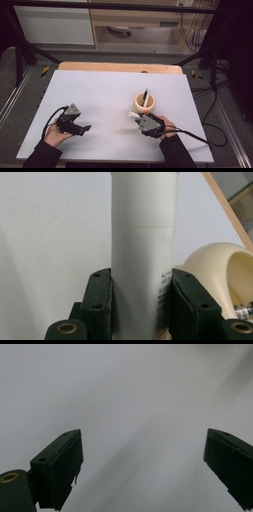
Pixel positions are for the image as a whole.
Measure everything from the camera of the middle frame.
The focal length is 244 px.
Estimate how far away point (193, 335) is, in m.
0.07
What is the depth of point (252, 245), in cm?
48.1
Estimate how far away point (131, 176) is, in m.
0.08
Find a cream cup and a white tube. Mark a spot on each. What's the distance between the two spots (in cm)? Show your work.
Cream cup: at (240, 277), depth ≈ 18.1 cm
White tube: at (142, 277), depth ≈ 8.2 cm
Gap across the image ≈ 8.2 cm
Depth gap = 18.1 - 8.2 = 9.9 cm
Straight-line distance = √(gap across the image² + depth gap²) = √(8.2² + 9.9²) = 12.9 cm
